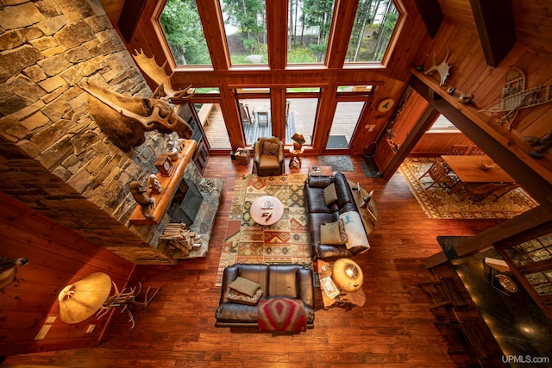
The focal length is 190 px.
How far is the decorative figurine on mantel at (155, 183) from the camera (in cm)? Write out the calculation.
Edge pixels: (149, 174), (160, 193)
Physical size ≈ 35.9 cm
Size in the image = sqrt((160 - 149)^2 + (193 - 174)^2) = 22 px
Depth = focal length * physical size / size in the image = 190 * 35.9 / 22 = 310.0 cm
